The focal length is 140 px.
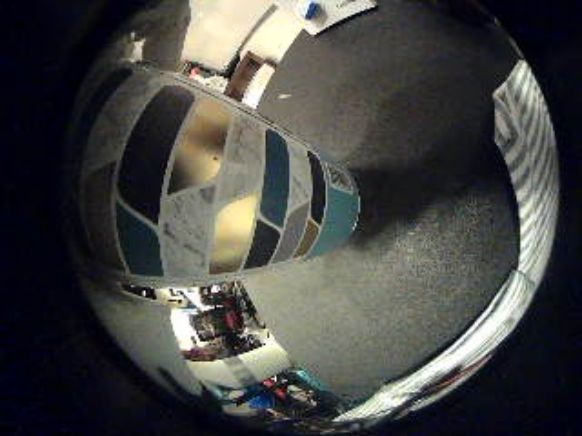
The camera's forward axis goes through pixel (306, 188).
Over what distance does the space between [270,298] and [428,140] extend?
0.28 metres

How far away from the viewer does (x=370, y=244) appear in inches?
3.79

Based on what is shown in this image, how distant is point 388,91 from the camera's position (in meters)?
0.10

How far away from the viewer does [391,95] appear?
0.321ft

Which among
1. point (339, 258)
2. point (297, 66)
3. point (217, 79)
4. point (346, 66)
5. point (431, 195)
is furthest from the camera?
point (217, 79)

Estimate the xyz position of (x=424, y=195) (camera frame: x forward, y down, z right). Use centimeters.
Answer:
(7.6, 0.7, 7.8)

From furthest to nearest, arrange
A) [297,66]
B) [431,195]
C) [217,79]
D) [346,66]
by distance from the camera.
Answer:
[217,79], [297,66], [346,66], [431,195]

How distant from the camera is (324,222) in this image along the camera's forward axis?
0.240 feet

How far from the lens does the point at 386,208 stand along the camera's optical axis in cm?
9.3

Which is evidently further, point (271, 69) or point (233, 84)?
point (233, 84)

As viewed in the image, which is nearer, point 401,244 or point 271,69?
point 401,244

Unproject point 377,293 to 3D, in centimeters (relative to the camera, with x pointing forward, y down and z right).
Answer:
(8.2, 8.6, 5.3)

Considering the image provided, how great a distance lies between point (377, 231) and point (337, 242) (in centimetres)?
3.2

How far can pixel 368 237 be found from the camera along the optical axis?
98mm

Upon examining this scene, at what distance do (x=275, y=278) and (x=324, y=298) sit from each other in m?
0.09

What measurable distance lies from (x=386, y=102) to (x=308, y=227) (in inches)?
4.88

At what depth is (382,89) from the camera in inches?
4.11

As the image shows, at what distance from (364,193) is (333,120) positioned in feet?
0.28

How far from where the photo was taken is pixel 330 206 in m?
0.08

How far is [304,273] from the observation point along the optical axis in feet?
0.44

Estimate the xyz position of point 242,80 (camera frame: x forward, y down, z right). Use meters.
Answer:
(0.722, -0.708, -0.464)

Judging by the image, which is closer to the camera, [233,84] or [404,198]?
[404,198]

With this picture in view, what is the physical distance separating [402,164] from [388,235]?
5.4 centimetres
